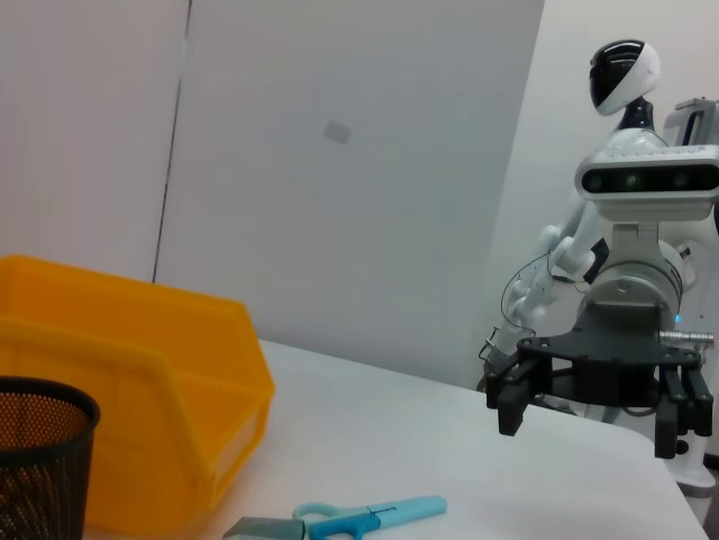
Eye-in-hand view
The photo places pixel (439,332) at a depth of 32.3 inches.
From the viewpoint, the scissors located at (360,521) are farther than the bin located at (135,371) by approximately 3.2 inches.
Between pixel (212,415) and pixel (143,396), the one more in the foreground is pixel (143,396).
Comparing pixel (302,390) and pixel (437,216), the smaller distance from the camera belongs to pixel (302,390).
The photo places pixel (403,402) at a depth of 27.9 inches.
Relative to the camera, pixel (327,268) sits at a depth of 32.8 inches.
